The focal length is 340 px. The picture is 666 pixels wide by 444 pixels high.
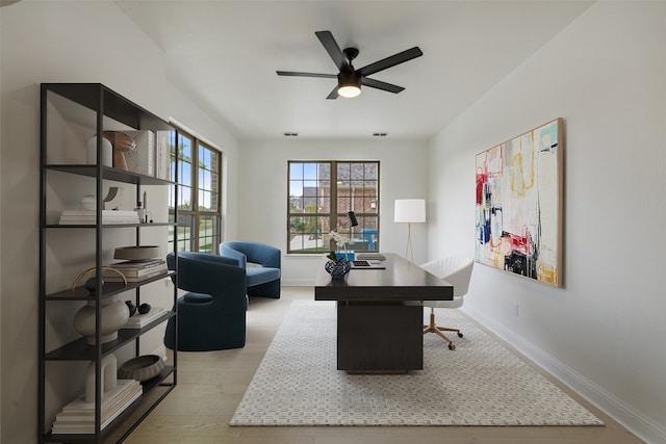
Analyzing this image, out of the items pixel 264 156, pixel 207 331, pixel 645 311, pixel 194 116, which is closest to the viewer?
pixel 645 311

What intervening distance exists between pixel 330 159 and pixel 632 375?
498 cm

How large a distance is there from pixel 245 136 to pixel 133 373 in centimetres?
446

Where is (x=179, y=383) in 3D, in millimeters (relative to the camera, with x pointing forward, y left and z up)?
(2479, 1104, -1160)

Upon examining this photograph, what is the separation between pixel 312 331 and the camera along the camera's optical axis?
12.0 feet

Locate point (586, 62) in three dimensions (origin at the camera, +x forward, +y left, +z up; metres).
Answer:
(2.33, -1.71, 1.08)

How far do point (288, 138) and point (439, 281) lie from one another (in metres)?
4.41

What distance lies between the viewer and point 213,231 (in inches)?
210

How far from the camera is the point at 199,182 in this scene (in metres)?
4.71

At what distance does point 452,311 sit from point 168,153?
3783 millimetres

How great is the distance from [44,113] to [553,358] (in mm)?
3617

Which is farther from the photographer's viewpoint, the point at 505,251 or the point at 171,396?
the point at 505,251

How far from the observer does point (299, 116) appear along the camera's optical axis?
4.72m

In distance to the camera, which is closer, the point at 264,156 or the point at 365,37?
the point at 365,37

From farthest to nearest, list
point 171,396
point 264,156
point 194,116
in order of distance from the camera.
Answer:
1. point 264,156
2. point 194,116
3. point 171,396

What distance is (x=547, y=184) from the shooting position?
2.68 metres

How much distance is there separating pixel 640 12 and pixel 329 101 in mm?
2792

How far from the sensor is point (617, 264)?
207 cm

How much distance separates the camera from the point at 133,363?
2238 mm

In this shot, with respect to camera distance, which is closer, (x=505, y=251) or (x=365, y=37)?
(x=365, y=37)

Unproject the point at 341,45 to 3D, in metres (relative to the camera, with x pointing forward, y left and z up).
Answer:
(2.77, -0.07, 1.42)

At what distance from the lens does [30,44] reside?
1667 millimetres

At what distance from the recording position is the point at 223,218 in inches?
217
